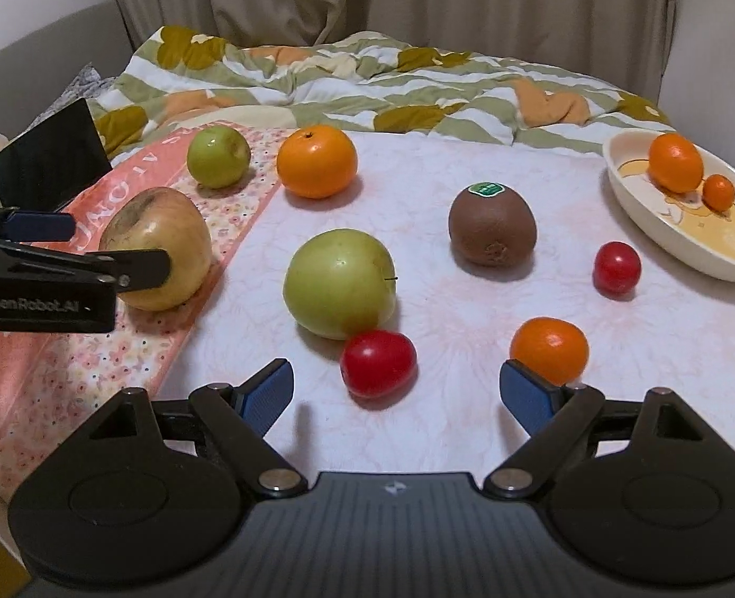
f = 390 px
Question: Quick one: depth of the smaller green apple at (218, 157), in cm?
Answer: About 27.8cm

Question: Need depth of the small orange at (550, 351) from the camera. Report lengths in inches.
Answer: About 6.2in

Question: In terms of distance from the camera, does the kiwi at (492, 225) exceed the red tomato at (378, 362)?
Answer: Yes

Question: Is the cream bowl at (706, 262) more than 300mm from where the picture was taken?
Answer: No

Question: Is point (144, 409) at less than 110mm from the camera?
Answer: Yes

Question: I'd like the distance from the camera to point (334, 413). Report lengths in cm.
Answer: About 17.7cm

